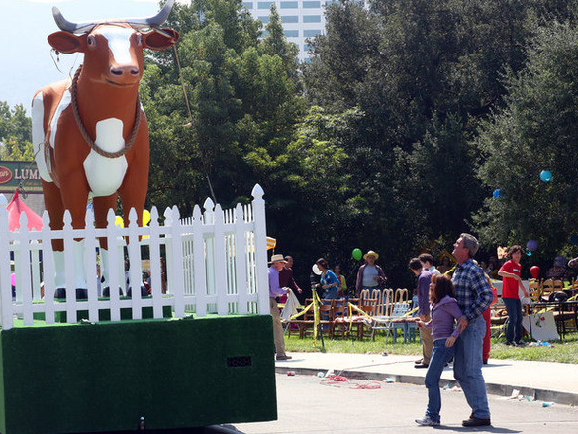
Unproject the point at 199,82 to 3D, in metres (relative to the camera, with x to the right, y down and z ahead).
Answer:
(-3.31, -4.96, 38.65)

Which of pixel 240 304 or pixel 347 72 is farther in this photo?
pixel 347 72

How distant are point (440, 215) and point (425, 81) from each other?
5.27 meters

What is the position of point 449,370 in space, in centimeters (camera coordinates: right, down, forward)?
(245, 233, 1597)

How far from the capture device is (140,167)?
968cm

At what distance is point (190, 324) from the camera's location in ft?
28.1

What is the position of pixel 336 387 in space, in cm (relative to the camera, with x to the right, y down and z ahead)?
(66, 240, 1470)

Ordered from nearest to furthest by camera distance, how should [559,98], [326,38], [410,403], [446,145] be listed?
[410,403] < [559,98] < [446,145] < [326,38]

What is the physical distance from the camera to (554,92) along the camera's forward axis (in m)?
30.0

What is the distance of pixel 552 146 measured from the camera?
30480 millimetres

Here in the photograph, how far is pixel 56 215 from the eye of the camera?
10.4 metres

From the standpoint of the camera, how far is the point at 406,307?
74.8 feet

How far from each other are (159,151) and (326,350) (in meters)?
19.0

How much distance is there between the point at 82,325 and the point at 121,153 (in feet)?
5.94

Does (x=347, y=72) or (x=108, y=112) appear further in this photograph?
(x=347, y=72)

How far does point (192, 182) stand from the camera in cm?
3868

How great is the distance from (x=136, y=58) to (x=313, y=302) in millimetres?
14078

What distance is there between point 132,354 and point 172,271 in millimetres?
869

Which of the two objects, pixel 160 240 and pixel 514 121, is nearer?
pixel 160 240

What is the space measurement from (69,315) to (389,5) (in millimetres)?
35903

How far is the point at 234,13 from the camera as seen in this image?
44.1 meters

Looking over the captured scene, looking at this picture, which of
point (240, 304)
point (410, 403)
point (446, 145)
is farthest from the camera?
point (446, 145)

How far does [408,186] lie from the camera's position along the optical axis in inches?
1519
